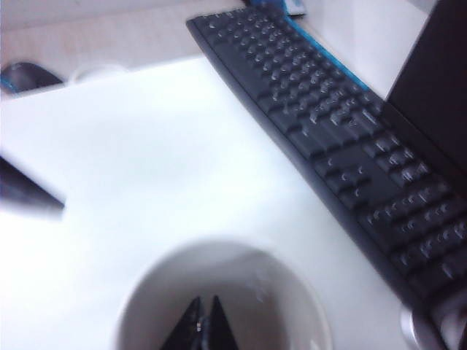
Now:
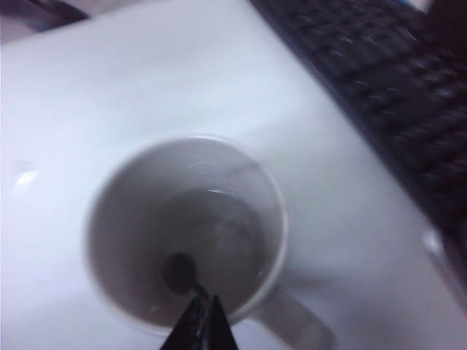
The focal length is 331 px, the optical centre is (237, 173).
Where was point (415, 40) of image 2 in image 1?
[376, 123]
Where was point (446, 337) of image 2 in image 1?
out of view
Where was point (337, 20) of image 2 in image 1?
[304, 102]
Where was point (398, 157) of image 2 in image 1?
[371, 240]
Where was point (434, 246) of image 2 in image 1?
[412, 333]
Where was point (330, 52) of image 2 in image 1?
[300, 132]
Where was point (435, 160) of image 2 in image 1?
[405, 242]
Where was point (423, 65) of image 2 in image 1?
[383, 148]
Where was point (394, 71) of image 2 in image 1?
[360, 153]
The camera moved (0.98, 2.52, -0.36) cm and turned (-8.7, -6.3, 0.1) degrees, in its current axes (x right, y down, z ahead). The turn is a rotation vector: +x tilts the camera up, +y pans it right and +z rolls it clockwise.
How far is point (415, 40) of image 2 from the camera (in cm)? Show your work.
In image 1: (376, 123)
Lens distortion: small
With the camera's turn undone = (376, 123) rotated by (8.7, 6.3, -0.1) degrees = (427, 65)
Disparity in y = 65 - 40 = 25 px
Pixels from centre = 65 - 173 = -108 px
Depth = (focal length * move down - pixels from centre * move ahead) / disparity = (331 * 2.52 - (-108) * (-0.36)) / 25 = (834.12 - 38.88) / 25 = 795.24 / 25 = 31.8 cm
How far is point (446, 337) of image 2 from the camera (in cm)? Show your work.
In image 1: out of view, so can't triangulate
Estimated depth ~ 22.2 cm
